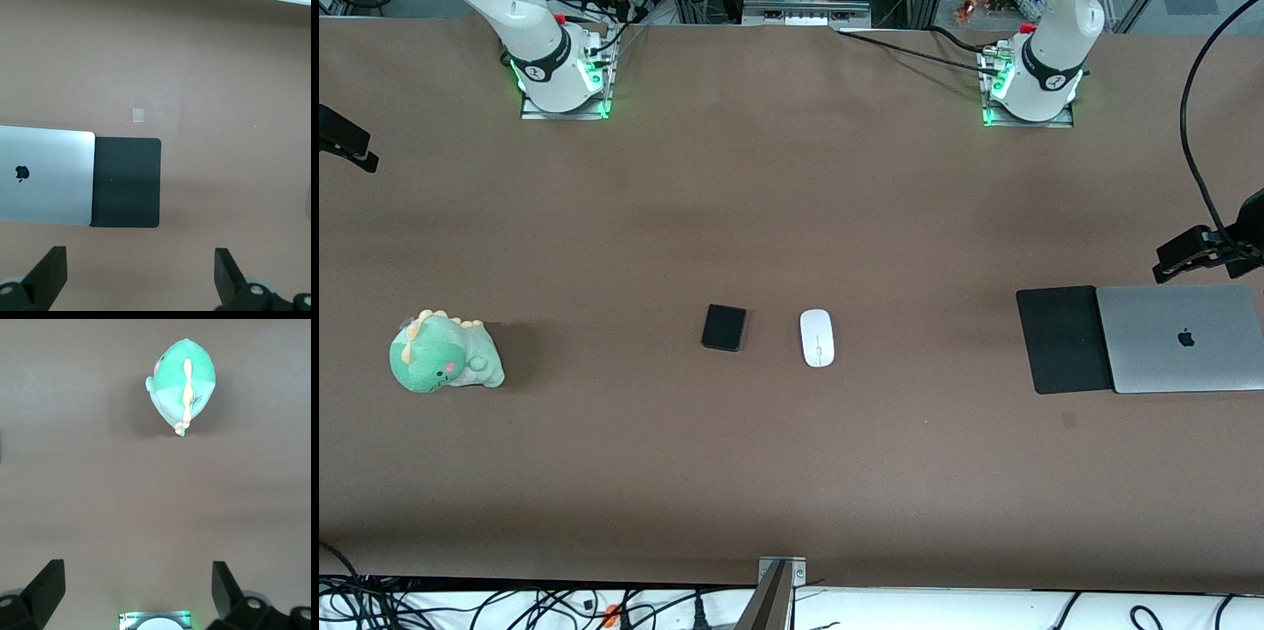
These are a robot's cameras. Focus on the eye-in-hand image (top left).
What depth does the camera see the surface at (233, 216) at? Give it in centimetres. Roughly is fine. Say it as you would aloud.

Fifty-nine centimetres.

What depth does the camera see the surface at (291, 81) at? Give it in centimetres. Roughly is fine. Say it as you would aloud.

Fifty-seven centimetres.

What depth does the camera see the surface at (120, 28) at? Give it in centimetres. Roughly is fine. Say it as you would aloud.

Fifty-four centimetres.

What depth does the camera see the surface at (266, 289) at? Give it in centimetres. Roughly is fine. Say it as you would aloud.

Ten centimetres.

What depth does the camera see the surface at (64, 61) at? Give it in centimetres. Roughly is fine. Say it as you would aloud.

Fifty-four centimetres.

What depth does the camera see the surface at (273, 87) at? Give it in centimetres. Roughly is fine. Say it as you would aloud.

Fifty-seven centimetres.

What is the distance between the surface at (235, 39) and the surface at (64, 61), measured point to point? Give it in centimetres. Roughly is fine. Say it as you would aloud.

Thirty-eight centimetres.

